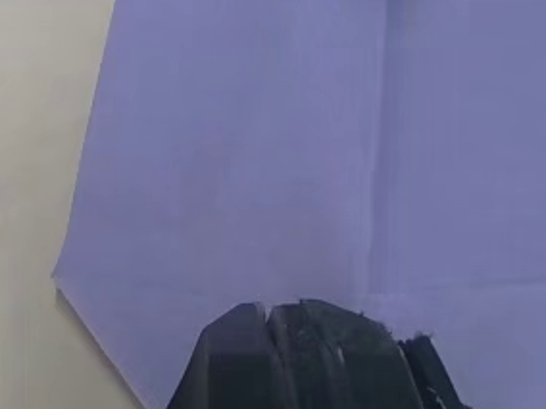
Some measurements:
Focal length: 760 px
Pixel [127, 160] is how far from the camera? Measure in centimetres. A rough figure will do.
12 cm
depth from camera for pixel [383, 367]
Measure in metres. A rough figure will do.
0.07 m
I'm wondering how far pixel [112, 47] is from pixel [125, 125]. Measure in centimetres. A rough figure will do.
2 cm
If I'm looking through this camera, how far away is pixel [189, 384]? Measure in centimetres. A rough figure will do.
7 cm
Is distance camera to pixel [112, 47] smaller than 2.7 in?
no
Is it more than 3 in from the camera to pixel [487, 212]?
yes
